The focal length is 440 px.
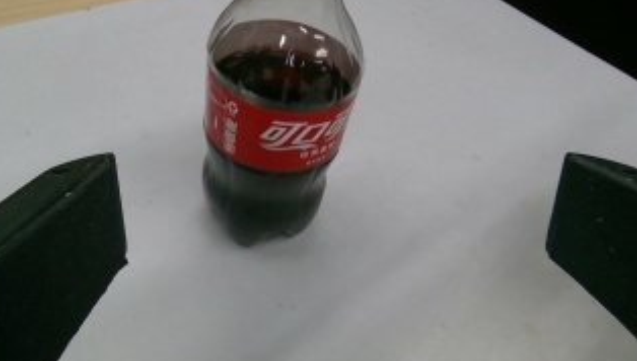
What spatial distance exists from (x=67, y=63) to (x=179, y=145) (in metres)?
0.105

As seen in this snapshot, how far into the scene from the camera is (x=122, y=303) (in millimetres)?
197

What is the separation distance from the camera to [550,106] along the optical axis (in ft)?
1.204

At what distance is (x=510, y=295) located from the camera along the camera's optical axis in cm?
24.2

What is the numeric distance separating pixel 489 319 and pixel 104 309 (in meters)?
0.187

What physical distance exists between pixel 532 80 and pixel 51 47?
0.385m

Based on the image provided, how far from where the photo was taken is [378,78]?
13.59 inches

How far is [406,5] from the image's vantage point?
0.432 m

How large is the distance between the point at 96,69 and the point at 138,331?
0.605ft

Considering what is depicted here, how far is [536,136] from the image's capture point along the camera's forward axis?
33.8 centimetres

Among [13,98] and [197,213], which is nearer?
[197,213]

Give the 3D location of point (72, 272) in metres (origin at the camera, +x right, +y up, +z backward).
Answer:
(-0.042, -0.016, -0.074)

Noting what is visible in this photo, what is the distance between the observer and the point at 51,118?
0.838 ft

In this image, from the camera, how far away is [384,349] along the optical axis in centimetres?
20.9

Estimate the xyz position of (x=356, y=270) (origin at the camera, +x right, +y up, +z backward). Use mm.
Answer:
(19, -47, -233)

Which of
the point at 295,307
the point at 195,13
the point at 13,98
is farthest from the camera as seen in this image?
the point at 195,13

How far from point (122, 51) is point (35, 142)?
0.097 m

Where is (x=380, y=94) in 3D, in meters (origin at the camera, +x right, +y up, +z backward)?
(0.046, 0.065, -0.332)

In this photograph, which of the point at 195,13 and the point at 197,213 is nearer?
the point at 197,213

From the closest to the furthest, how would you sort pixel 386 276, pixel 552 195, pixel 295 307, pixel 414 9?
1. pixel 295 307
2. pixel 386 276
3. pixel 552 195
4. pixel 414 9

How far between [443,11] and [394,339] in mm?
346

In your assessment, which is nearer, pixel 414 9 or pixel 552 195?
pixel 552 195

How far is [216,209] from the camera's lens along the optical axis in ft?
0.706
